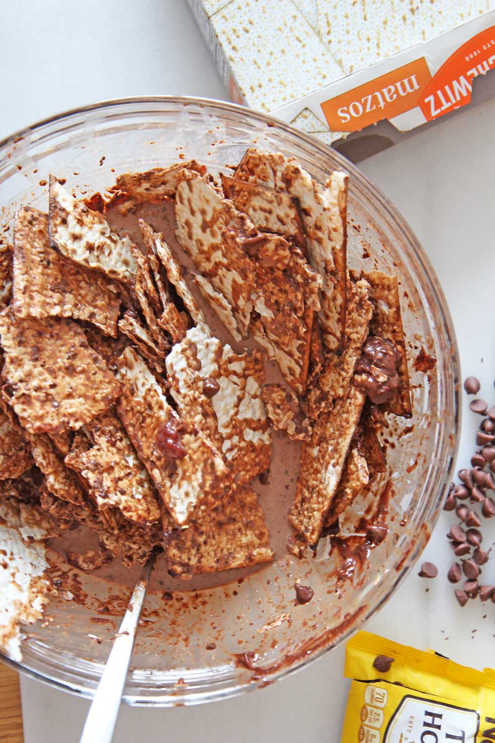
Length of the broken matzo shard at 316,227? Measure in inches. Answer: 3.8
Please tell me how long the orange label on box at 378,98 is. Measure in inches. Answer: 2.2
